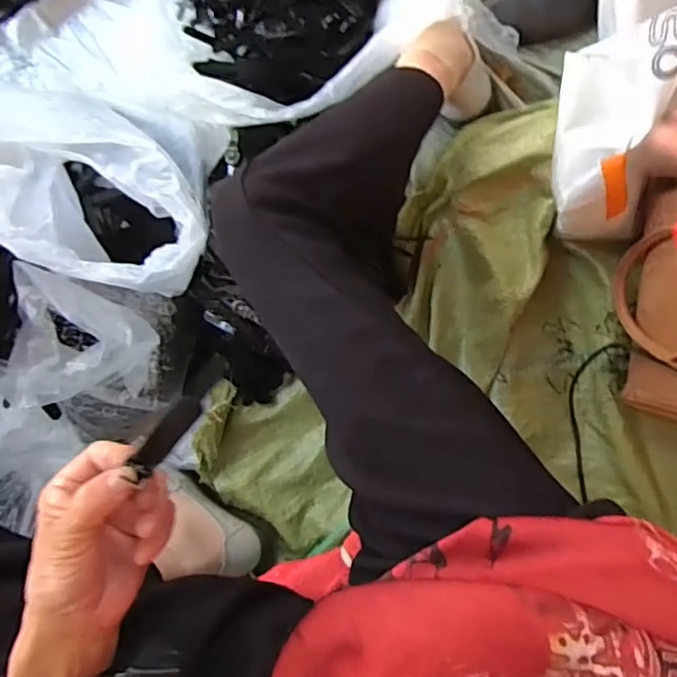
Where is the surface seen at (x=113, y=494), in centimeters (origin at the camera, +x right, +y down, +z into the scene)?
(-12.1, 8.4, 32.0)

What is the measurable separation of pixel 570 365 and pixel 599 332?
52 millimetres

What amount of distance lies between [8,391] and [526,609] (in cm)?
72.2

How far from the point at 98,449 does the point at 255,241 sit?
0.595 ft

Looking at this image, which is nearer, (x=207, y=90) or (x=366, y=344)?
(x=366, y=344)

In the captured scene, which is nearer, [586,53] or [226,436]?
[586,53]

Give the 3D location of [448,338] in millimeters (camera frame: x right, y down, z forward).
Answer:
(126, -1, 683)

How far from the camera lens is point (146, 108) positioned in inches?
29.56

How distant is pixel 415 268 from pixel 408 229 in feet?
0.153

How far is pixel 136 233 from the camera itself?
80.2 cm

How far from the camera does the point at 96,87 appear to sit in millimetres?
793

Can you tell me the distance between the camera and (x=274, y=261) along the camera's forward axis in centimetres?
43.2

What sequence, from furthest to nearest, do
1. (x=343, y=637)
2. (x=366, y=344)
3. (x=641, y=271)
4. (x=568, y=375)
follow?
(x=568, y=375) > (x=641, y=271) > (x=366, y=344) > (x=343, y=637)

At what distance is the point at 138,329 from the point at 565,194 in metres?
0.474

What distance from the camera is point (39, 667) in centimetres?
31.9

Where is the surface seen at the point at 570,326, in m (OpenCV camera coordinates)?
(0.265, -0.014, 0.682)

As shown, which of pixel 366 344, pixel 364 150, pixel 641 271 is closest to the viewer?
pixel 366 344

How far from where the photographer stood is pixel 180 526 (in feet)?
2.171

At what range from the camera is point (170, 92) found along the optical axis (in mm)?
737

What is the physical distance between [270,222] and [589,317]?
0.409m

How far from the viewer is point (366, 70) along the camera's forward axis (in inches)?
25.53

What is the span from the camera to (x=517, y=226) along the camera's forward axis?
659mm
